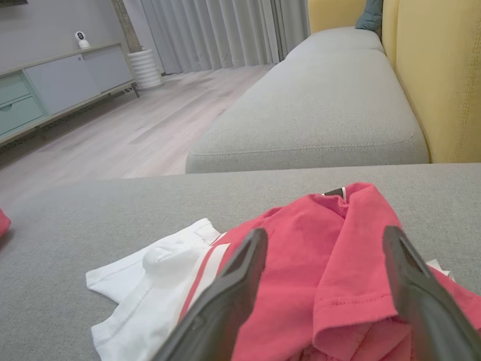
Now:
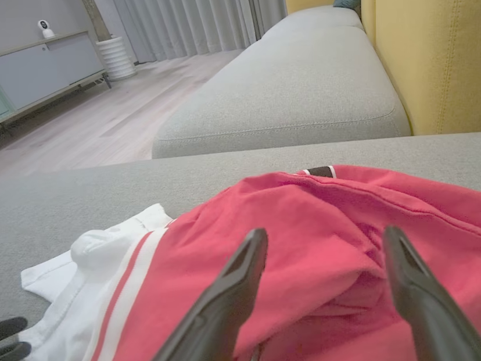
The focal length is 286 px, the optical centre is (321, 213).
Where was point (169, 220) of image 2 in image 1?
[218, 234]
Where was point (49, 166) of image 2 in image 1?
[79, 170]
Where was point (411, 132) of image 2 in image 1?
[429, 157]
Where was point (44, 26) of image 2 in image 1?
[80, 37]
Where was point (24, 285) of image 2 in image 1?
[89, 285]
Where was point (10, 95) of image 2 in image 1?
[46, 100]
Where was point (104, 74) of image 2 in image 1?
[133, 83]
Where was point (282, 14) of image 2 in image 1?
[305, 32]
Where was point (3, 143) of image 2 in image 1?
[36, 145]
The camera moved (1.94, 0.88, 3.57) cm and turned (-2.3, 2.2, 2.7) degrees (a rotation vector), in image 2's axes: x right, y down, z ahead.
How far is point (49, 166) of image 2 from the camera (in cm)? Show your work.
Match in image 1: (79, 170)
Lens distortion: too large to triangulate
Depth by eye ≈ 141.0 cm
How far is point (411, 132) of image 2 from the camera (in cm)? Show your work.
Match in image 1: (429, 157)
Lens distortion: small
Corrected for the turn = (429, 157) rotated by (2.3, -2.2, -2.7) degrees = (415, 141)
Shift in y = 141 − 132 = 9 px, too small to triangulate
Depth by eye ≈ 61.0 cm
